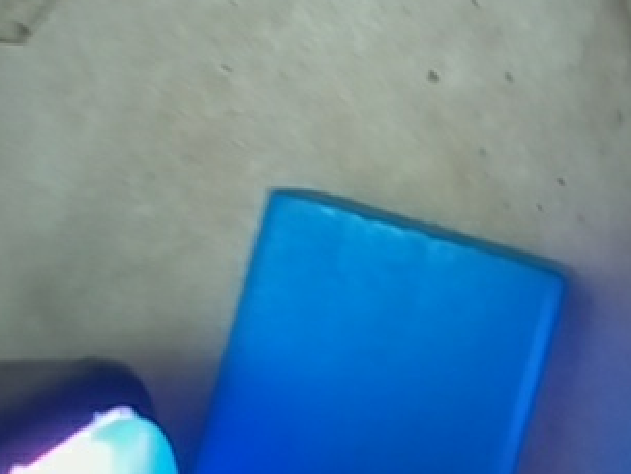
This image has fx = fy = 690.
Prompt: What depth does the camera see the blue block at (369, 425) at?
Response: About 6.8 cm

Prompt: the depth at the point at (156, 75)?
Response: About 8.4 cm

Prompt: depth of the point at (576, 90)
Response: About 7.0 cm

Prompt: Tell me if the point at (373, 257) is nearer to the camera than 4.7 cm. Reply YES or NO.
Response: NO

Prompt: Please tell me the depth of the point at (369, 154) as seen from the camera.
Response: About 7.7 cm

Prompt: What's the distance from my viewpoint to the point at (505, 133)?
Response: About 7.3 cm

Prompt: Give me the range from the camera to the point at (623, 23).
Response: About 6.8 cm

